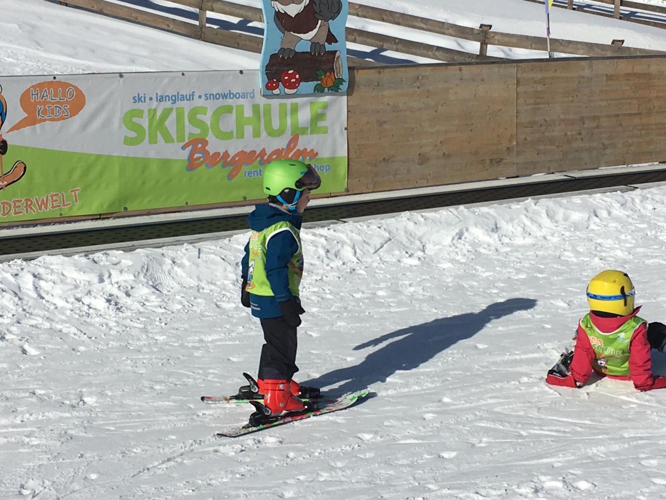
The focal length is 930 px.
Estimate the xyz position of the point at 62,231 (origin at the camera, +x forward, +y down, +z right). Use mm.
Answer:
(10812, -215, -3147)

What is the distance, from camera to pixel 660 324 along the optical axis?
251 inches

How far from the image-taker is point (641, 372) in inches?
237

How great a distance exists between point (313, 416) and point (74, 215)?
19.9 feet

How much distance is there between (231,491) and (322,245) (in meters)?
5.01

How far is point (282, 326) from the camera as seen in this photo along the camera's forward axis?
5.85 metres

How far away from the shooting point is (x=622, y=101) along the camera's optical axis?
14445 millimetres

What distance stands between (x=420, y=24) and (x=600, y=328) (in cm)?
1530

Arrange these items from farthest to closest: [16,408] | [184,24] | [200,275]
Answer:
[184,24]
[200,275]
[16,408]

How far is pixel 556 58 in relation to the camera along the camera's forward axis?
1357 centimetres

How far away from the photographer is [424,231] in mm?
10164

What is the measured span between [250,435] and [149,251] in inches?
157

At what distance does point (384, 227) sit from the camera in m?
10.2

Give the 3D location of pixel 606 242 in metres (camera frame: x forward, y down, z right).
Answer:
(10.11, -0.08, 2.97)

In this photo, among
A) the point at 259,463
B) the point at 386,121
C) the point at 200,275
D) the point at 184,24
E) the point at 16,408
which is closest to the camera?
the point at 259,463

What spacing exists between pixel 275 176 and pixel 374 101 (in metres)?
7.12

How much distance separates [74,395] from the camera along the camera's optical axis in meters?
6.37

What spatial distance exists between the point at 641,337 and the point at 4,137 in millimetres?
7481

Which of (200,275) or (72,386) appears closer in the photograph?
(72,386)

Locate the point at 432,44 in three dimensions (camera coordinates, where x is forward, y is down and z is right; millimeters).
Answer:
(22484, -4963, 2407)

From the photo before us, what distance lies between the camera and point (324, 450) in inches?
212

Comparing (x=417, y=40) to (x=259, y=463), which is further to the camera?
(x=417, y=40)

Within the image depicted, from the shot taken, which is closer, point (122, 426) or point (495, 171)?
point (122, 426)
